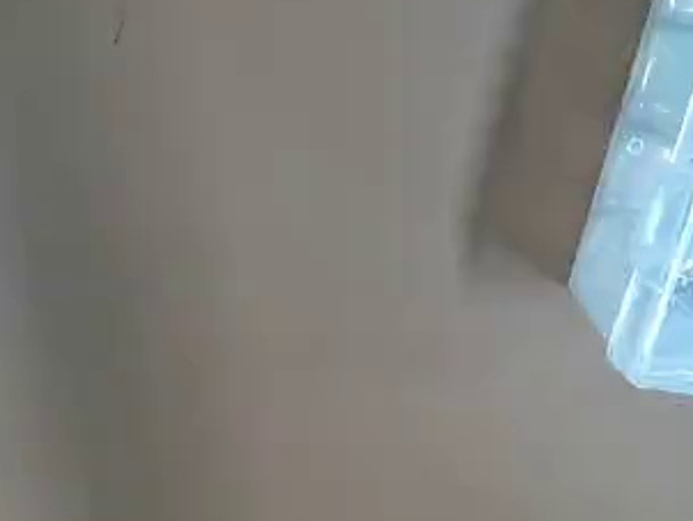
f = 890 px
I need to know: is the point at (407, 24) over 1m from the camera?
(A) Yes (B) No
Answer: (B)
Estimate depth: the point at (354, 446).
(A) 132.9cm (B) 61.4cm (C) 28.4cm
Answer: (B)
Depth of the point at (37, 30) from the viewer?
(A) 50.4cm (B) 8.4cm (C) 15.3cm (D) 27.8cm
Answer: (A)
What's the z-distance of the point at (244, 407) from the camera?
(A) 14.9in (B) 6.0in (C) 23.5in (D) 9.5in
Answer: (C)
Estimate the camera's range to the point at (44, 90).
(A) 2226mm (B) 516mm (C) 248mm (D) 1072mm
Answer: (B)
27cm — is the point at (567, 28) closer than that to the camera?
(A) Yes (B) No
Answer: (B)
